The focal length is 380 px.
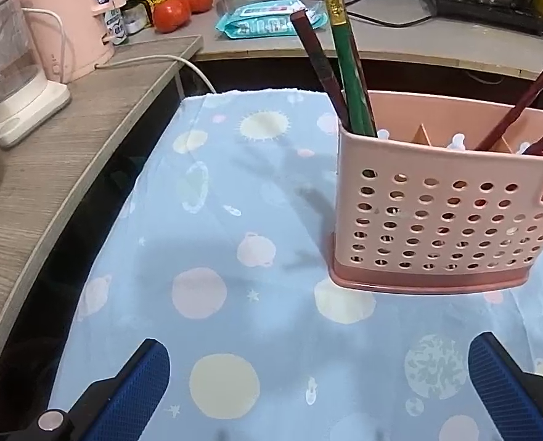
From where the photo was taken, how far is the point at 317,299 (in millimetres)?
299

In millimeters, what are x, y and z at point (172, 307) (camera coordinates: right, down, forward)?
(-85, 73, 311)

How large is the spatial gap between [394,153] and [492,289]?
0.567 feet

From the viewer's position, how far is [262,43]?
62.4 cm

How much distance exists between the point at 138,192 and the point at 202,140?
0.103 meters

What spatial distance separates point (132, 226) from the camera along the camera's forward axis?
0.378m

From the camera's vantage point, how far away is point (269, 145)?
1.431ft

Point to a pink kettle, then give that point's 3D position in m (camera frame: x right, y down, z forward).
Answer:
[68,7], at (-0.351, -0.353, 0.497)

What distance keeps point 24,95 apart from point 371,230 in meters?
0.545

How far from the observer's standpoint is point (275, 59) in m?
0.640

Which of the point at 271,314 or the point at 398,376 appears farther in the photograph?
the point at 271,314

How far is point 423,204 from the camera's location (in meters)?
0.229

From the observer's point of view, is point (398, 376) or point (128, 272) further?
point (128, 272)

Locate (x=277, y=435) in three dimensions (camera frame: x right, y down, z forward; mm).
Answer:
(0, 150, 236)

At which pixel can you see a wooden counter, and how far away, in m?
(24, 174), 0.410 m

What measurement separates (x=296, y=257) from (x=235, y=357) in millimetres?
102

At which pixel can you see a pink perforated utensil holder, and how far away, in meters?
[444,209], 0.228 meters

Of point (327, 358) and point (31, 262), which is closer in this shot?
point (327, 358)

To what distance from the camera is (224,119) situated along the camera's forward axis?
1.582 feet

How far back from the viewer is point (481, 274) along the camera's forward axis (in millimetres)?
277
